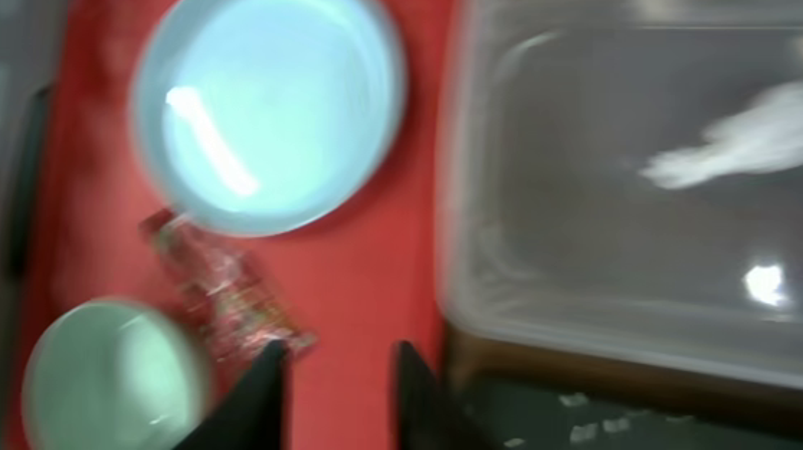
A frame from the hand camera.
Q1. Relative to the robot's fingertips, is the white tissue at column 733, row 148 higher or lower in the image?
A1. Higher

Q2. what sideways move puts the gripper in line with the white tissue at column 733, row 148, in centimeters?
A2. 21.7 cm to the right

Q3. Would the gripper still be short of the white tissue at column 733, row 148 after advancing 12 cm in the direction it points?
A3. Yes

